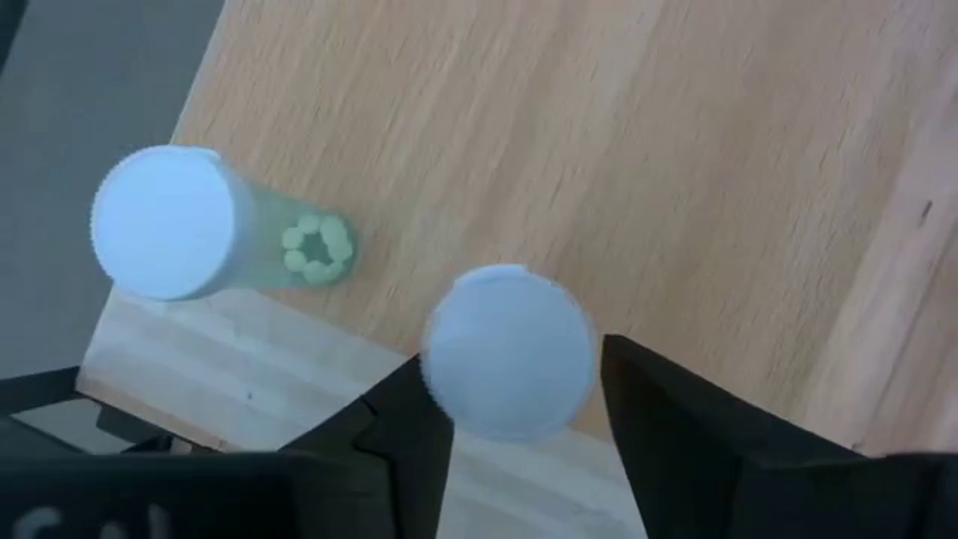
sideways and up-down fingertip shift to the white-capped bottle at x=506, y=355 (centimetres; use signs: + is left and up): (1, 2)
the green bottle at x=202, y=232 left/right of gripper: left
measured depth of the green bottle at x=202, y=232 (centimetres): 8
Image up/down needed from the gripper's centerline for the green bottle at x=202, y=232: up
